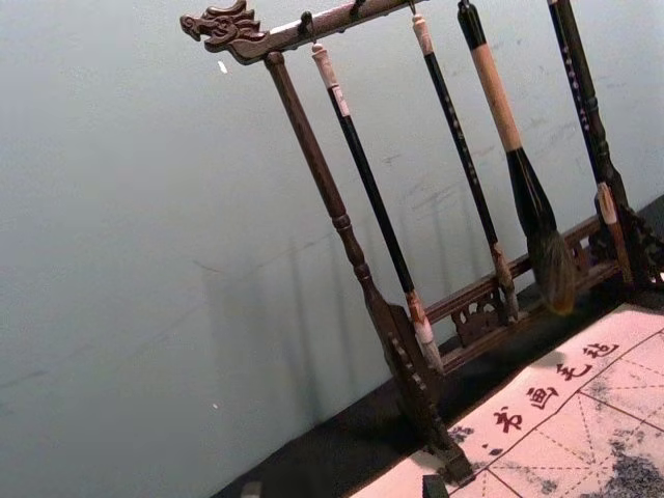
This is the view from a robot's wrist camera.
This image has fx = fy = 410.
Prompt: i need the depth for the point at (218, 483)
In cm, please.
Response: 38.4 cm

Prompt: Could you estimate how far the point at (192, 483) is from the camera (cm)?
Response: 37.7 cm

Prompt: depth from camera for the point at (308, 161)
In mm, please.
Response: 265 mm

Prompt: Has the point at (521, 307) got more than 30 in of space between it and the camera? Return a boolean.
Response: False

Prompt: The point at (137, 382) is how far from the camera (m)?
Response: 0.358 m

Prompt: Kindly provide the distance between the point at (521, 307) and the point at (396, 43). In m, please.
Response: 0.278 m

